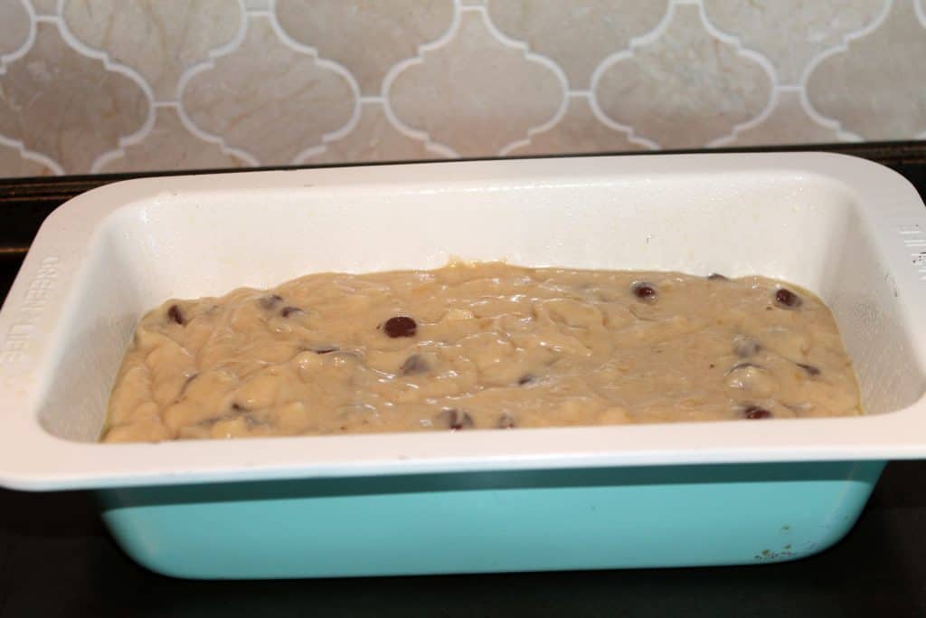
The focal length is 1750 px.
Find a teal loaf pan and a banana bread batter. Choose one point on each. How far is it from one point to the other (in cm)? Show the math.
Teal loaf pan: at (493, 523), depth: about 48.0 cm
Banana bread batter: at (480, 352), depth: about 53.8 cm
Difference in the image plane: about 4.5 cm
Depth difference = 53.8 - 48.0 = 5.8 cm
Total distance = sqrt(difference in the image plane^2 + depth difference^2) = sqrt(4.5^2 + 5.8^2) = 7.3 cm
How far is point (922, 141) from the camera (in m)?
0.633
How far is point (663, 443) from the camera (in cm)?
45.0
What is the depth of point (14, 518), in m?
0.532
